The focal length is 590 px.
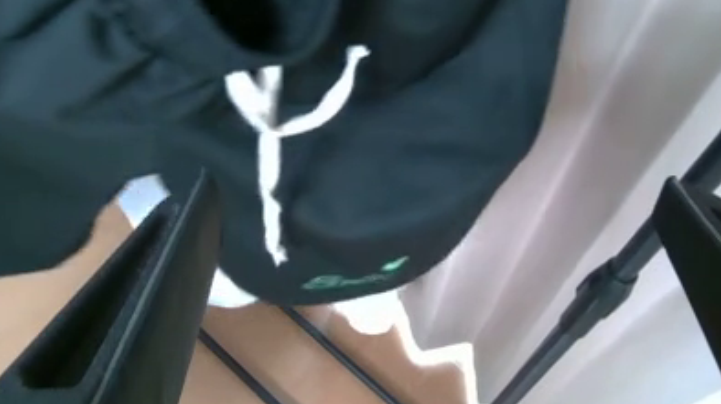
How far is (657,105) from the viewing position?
1.831 ft

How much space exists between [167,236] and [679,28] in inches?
21.99

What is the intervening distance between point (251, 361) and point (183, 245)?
45.21 inches

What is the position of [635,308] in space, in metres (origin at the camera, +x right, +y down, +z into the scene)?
(0.390, 0.150, 0.803)

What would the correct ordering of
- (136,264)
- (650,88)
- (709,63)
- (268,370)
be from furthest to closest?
(268,370)
(650,88)
(709,63)
(136,264)

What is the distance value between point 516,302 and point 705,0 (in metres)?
0.584

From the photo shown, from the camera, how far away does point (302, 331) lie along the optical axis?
125.9 centimetres

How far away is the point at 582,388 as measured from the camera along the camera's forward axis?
1010 mm

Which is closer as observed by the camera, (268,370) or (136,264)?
(136,264)

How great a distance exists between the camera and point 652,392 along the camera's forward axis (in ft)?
2.674

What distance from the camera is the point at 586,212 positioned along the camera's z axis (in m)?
0.711

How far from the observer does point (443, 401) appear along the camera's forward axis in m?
1.198

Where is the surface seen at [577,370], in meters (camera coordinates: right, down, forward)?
(0.385, 0.298, 1.008)

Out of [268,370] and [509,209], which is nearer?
[509,209]

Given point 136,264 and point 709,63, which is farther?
point 709,63

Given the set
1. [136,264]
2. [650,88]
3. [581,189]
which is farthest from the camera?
[581,189]

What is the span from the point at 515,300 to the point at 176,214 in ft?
3.022

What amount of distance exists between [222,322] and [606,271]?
969 mm

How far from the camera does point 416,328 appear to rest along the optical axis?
122.1 cm

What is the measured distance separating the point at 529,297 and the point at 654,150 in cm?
39.6

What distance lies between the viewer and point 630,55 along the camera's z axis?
0.618 m

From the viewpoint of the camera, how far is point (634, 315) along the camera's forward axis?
819 millimetres

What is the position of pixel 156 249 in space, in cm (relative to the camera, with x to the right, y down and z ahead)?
(-3.7, 0.9, 10.9)
